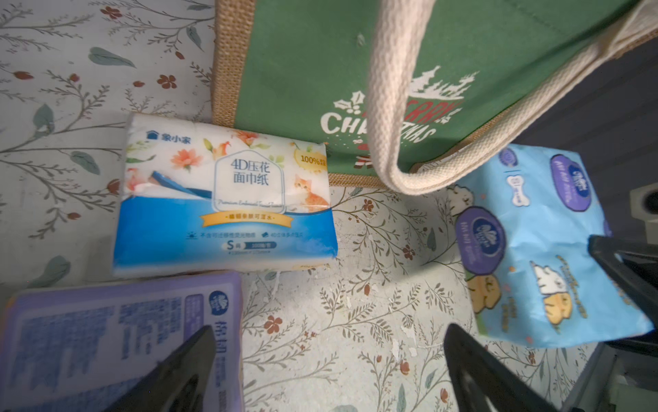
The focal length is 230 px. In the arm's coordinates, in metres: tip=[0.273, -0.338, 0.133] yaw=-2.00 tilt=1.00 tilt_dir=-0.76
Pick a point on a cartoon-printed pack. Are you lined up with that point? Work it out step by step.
Cartoon-printed pack: at (526, 210)
Where the gripper would land if lowered straight down: (264, 331)
Error right in the image: about 0.142 m
Error up in the image: about 0.070 m
Image right, in the arm's axes = (cos(yaw), sin(yaw)) = (cos(-2.00), sin(-2.00)) = (-0.416, -0.909)
Image up, in the arm's axes = (-sin(yaw), cos(yaw)) = (0.909, -0.416)
Move = error right * image right + error up * image up = 0.142 * (-0.416, -0.909) + 0.070 * (0.909, -0.416) = (0.005, -0.158) m
Target = tip + move = (0.273, -0.338) + (0.005, -0.158) = (0.278, -0.496) m
Distance to move = sqrt(0.005^2 + (-0.158)^2) = 0.158 m
Lined up (within 0.02 m)? 0.158 >= 0.02, so no
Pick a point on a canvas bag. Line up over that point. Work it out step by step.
Canvas bag: at (467, 59)
Where the gripper would land if lowered straight down: (264, 331)
Error right in the image: about 0.053 m
Error up in the image: about 0.123 m
Image right, in the arm's axes = (cos(yaw), sin(yaw)) = (cos(-2.00), sin(-2.00)) = (-0.416, -0.909)
Image up, in the arm's axes = (-sin(yaw), cos(yaw)) = (0.909, -0.416)
Move = error right * image right + error up * image up = 0.053 * (-0.416, -0.909) + 0.123 * (0.909, -0.416) = (0.090, -0.099) m
Target = tip + move = (0.273, -0.338) + (0.090, -0.099) = (0.363, -0.437) m
Distance to move = sqrt(0.090^2 + (-0.099)^2) = 0.134 m
Already lined up (within 0.02 m)? 0.134 >= 0.02, so no
